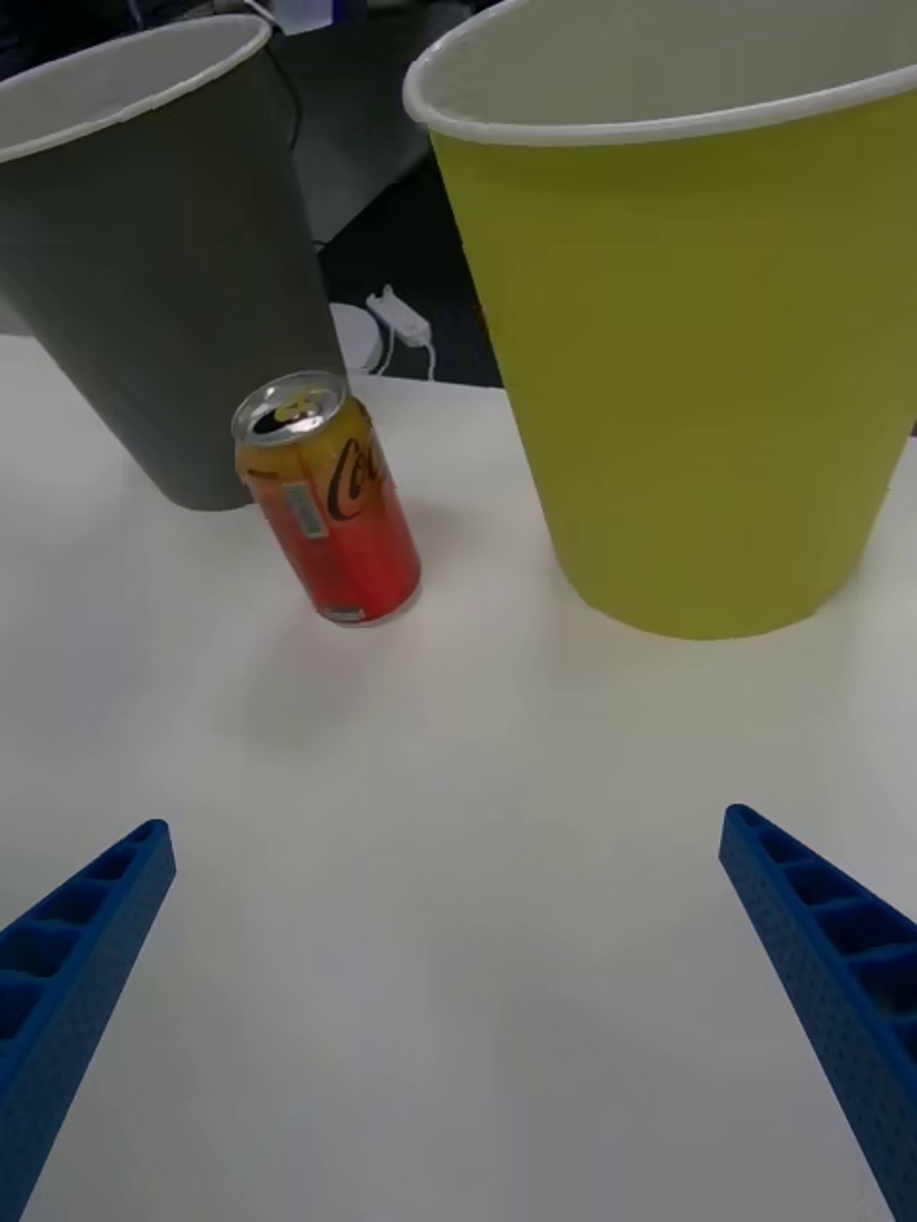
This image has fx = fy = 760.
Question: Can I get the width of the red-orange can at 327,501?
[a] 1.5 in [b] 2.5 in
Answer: [b]

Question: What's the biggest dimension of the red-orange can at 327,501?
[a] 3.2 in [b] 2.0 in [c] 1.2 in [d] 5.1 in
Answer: [d]

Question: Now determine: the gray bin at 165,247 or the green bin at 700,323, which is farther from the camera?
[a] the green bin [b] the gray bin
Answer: [b]

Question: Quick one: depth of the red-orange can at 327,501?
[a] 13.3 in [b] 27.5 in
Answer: [a]

